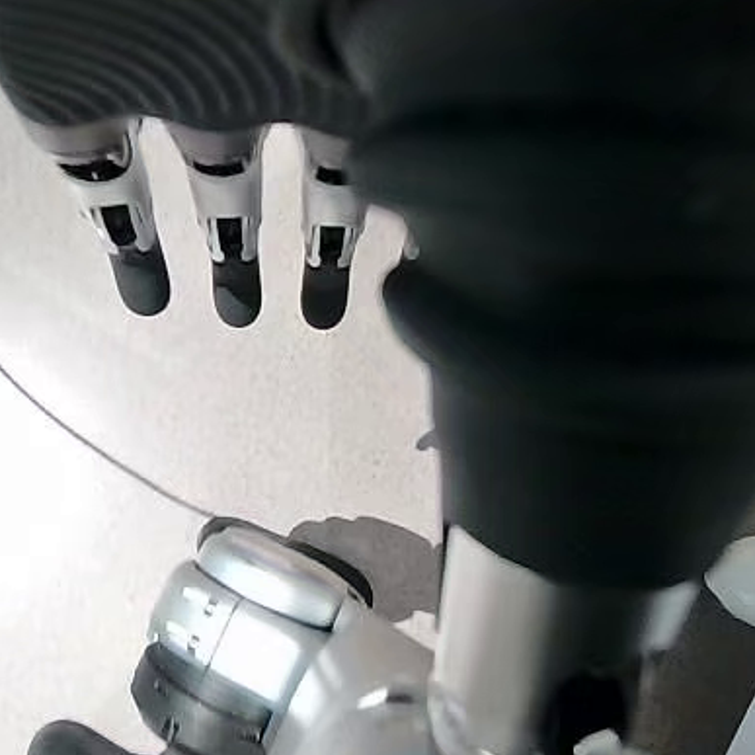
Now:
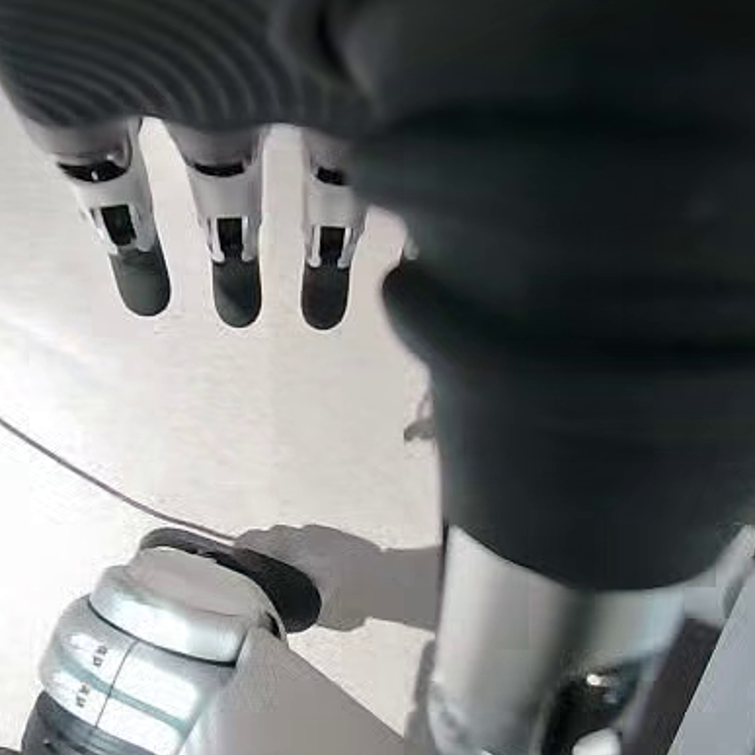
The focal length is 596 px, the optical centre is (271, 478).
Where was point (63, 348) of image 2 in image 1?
[131, 343]
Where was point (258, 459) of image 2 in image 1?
[313, 455]
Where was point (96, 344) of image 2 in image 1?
[162, 340]
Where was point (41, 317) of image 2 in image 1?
[111, 313]
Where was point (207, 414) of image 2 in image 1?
[265, 410]
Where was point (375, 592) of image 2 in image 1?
[426, 588]
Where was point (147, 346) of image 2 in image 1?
[209, 343]
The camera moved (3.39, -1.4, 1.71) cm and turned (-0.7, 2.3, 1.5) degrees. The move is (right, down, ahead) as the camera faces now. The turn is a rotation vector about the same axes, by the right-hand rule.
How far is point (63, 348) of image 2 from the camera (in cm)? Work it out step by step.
Match in image 1: (131, 343)
Lens distortion: small
With the camera's turn undone = (131, 343) rotated by (0.7, -2.3, -1.5) degrees = (101, 338)
Disparity in x = 101 − 63 = 38 px
Pixels from centre = 101 − 271 = -170 px
Depth = (focal length × move right − pixels from centre × move ahead) ÷ disparity = (596 × 3.39 − (-170) × 1.71) ÷ 38 = (2020.44 − (-290.7)) ÷ 38 = 2311.14 ÷ 38 = 60.8 cm
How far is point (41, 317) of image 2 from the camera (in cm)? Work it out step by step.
Match in image 1: (111, 313)
Lens distortion: small
With the camera's turn undone = (111, 313) rotated by (0.7, -2.3, -1.5) degrees = (80, 308)
Disparity in x = 80 − 41 = 39 px
Pixels from centre = 80 − 271 = -191 px
Depth = (focal length × move right − pixels from centre × move ahead) ÷ disparity = (596 × 3.39 − (-191) × 1.71) ÷ 39 = (2020.44 − (-326.61)) ÷ 39 = 2347.05 ÷ 39 = 60.2 cm
